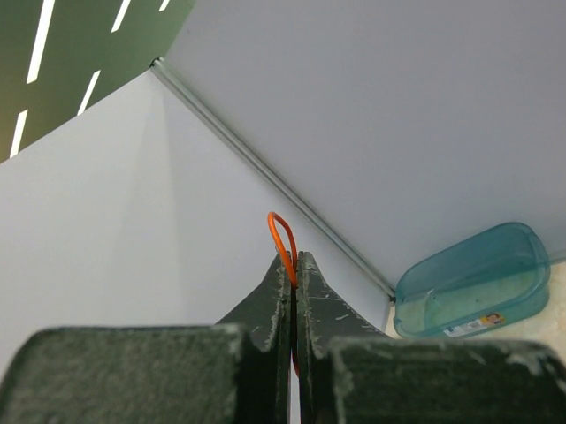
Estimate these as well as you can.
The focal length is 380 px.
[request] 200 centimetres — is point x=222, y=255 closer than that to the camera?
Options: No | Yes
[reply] Yes
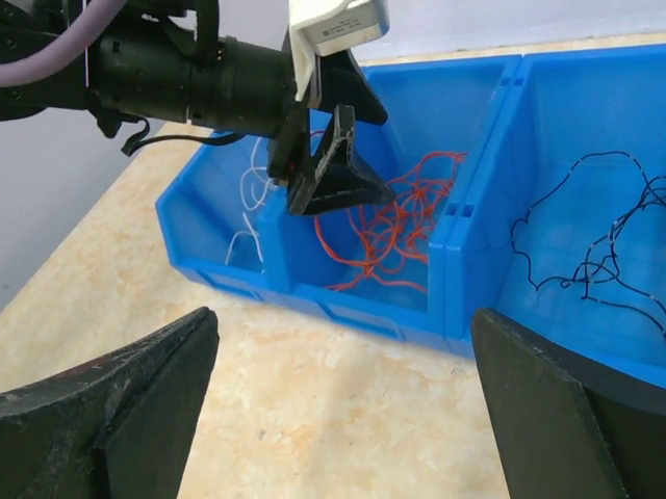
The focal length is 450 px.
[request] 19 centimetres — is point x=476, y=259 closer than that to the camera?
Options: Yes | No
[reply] No
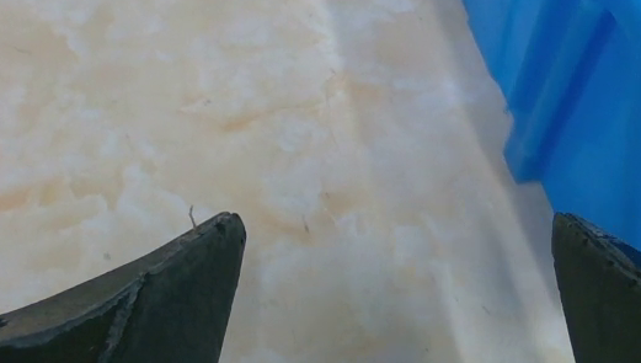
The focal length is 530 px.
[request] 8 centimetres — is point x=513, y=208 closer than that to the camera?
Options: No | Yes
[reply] No
